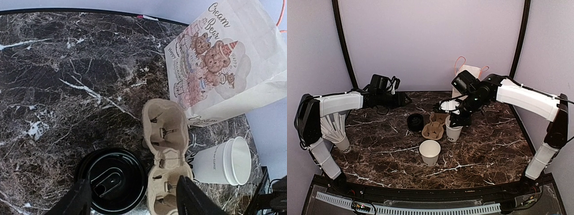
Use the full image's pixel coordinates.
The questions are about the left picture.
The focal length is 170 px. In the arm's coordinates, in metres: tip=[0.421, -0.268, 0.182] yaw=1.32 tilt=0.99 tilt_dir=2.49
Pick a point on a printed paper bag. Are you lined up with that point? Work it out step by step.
Printed paper bag: pixel (223, 62)
Going straight down, the gripper lands at: (76, 178)
Offset right in the image ≈ 0.191 m
Offset up in the image ≈ 0.177 m
Image right, in the arm's axes = (cos(yaw), sin(yaw)) = (cos(1.32), sin(1.32)) = (0.248, 0.969)
Image up, in the arm's axes = (-sin(yaw), cos(yaw)) = (-0.969, 0.248)
Move = offset right × image right + offset up × image up = 0.191 × (0.248, 0.969) + 0.177 × (-0.969, 0.248) = (-0.124, 0.229) m
Target = tip + move = (0.421, -0.268) + (-0.124, 0.229) = (0.297, -0.039) m
Length of the move = √((-0.124)² + 0.229²) = 0.260 m
Lined up (within 0.02 m)? 0.260 ≥ 0.02, so no
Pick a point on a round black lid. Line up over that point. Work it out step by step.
Round black lid: pixel (110, 180)
Going straight down, the gripper lands at: (76, 178)
Offset right in the image ≈ 0.035 m
Offset up in the image ≈ 0.001 m
Image right, in the arm's axes = (cos(yaw), sin(yaw)) = (cos(1.32), sin(1.32)) = (0.248, 0.969)
Image up, in the arm's axes = (-sin(yaw), cos(yaw)) = (-0.969, 0.248)
Move = offset right × image right + offset up × image up = 0.035 × (0.248, 0.969) + 0.001 × (-0.969, 0.248) = (0.008, 0.034) m
Target = tip + move = (0.421, -0.268) + (0.008, 0.034) = (0.429, -0.234) m
Length of the move = √(0.008² + 0.034²) = 0.035 m
Lined up before moving (within 0.02 m)? 0.035 ≥ 0.02, so no
